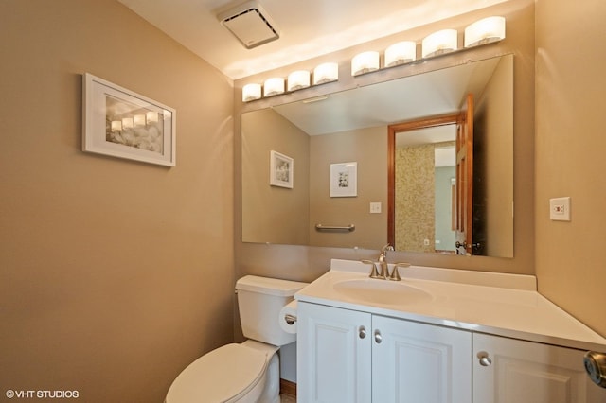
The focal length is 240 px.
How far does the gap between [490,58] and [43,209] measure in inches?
82.5

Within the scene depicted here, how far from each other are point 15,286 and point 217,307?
3.43ft

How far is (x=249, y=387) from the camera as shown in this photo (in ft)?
3.70

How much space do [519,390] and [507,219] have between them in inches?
28.0

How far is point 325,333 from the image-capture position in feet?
3.45

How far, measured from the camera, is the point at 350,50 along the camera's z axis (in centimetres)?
150

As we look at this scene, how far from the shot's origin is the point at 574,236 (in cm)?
84

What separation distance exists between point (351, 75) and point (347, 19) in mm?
287

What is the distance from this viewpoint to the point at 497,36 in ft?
3.73

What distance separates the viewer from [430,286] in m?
1.22

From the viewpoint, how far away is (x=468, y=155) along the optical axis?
123 cm

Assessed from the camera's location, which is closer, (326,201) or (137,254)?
(137,254)

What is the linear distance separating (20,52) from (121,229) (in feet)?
2.49

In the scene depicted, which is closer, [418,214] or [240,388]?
[240,388]

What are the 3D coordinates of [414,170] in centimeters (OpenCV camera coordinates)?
(65, -18, 139)

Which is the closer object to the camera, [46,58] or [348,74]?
[46,58]

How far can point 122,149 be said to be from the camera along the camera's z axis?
3.76 ft

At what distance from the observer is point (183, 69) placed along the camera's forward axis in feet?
4.85

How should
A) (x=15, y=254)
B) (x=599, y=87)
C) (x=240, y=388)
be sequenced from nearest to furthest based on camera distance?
(x=599, y=87)
(x=15, y=254)
(x=240, y=388)

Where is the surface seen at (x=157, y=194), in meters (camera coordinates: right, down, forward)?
(-0.81, -0.04, 1.32)

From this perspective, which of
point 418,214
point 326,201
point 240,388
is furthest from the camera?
point 326,201

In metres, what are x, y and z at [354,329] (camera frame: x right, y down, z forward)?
(0.22, 0.54, 1.00)

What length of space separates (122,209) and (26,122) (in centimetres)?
46
